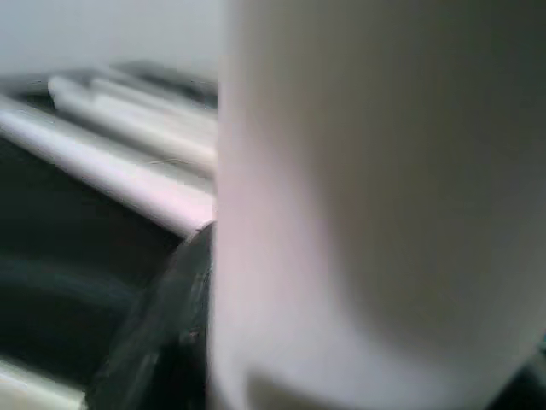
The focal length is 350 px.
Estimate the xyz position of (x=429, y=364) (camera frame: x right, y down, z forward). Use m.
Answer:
(0.026, 0.028, 0.058)

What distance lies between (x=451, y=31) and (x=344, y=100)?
0.049ft

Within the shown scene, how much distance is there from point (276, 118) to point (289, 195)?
1.2 cm

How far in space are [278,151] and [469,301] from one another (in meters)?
0.038

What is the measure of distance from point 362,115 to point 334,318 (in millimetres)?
32

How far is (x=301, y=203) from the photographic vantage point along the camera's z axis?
0.167ft

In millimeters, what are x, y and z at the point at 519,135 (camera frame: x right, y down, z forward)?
(32, -8, 44)

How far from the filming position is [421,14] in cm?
4.2

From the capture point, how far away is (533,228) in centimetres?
4.9

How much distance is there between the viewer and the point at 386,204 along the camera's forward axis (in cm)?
4.9

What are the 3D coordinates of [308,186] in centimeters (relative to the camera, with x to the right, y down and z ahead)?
(0.5, -0.2, 5.0)

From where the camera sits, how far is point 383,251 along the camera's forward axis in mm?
51

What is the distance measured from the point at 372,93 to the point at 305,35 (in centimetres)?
1.2

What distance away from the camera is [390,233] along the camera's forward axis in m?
0.050

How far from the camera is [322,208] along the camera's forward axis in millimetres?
51

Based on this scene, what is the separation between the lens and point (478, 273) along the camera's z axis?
51 millimetres

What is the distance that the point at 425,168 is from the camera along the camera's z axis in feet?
0.154
